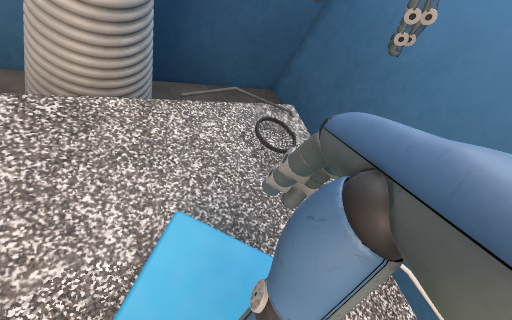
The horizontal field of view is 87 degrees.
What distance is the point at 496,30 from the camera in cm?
112.2

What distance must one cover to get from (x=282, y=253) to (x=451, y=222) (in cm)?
7.4

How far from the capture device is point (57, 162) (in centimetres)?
48.6

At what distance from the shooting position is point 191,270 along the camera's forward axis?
32.5 cm

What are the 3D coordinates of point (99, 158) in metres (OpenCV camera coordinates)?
(-0.304, -0.003, 0.524)

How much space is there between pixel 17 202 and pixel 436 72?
161.6cm

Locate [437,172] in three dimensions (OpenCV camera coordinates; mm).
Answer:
(59, 4, 88)

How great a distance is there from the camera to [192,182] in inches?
22.96

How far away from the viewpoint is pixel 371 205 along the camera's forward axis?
105mm

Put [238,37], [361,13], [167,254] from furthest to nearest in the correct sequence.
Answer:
[238,37]
[361,13]
[167,254]

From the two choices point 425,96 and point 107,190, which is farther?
point 425,96

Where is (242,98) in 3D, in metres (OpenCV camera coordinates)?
(-0.106, -0.482, 2.114)

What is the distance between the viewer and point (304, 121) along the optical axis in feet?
6.835

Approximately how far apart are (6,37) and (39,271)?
144.7cm

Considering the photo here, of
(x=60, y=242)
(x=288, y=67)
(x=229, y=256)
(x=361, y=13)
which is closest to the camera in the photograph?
(x=229, y=256)

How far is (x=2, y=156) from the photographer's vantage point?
1.489ft

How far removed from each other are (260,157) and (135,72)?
1.854ft

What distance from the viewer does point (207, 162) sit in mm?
631

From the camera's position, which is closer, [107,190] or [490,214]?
[490,214]

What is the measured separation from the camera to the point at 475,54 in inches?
46.68

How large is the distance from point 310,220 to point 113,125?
0.575 meters

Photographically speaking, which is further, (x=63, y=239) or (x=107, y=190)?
(x=107, y=190)

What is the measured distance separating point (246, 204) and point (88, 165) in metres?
0.324
